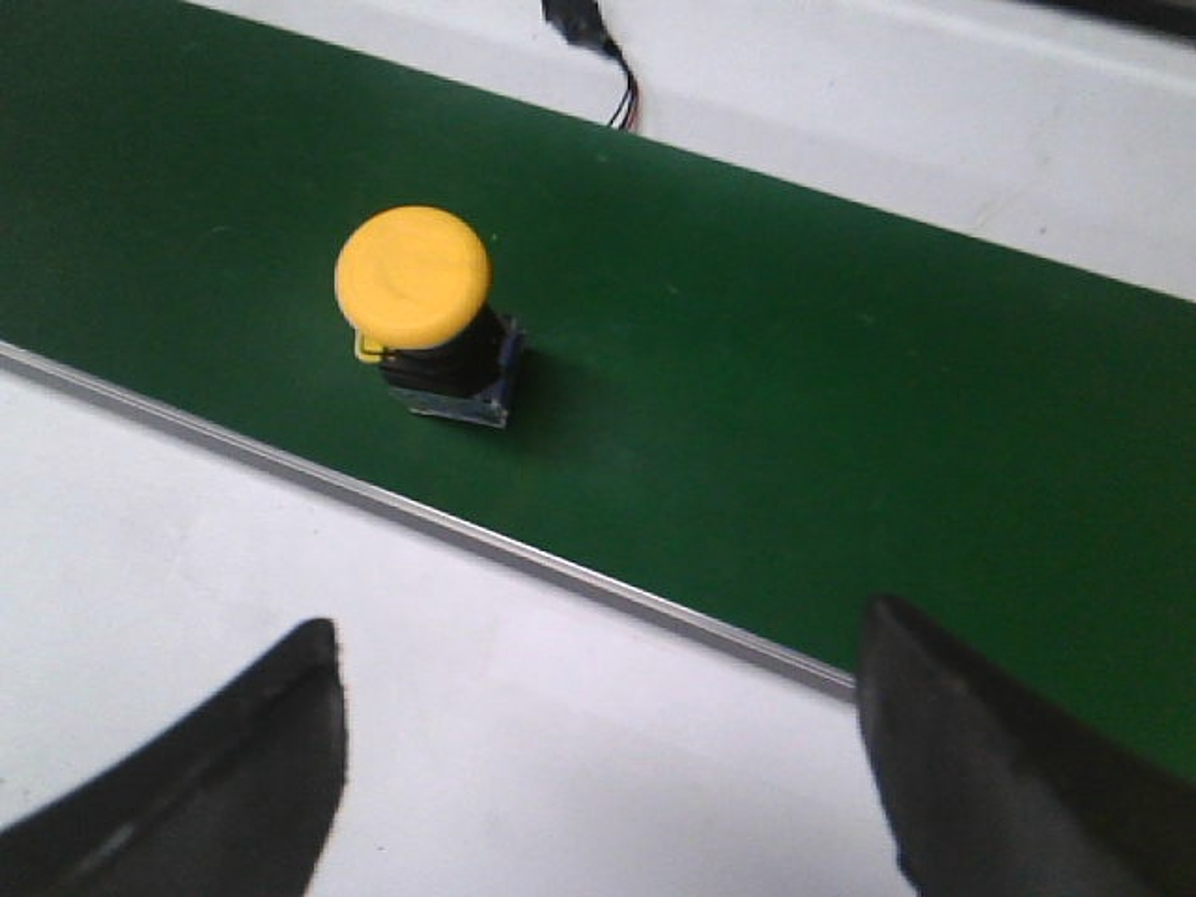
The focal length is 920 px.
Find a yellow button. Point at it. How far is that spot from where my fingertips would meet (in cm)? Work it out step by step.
Where the fingertips would meet: at (615, 679), depth ≈ 11.7 cm
Yellow button: at (413, 270), depth ≈ 21.7 cm
Ahead = object depth - fingertip depth = 21.7 - 11.7 = 10.0 cm
Right of the fingertips ≈ -4.5 cm
Down from the fingertips ≈ -6.9 cm
Straight-line distance = sqrt(ahead^2 + right^2 + down^2) = sqrt(10.0^2 + (-4.5)^2 + (-6.9)^2) = 13.0 cm
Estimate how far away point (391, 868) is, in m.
0.315
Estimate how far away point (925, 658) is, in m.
0.095
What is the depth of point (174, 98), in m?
0.338
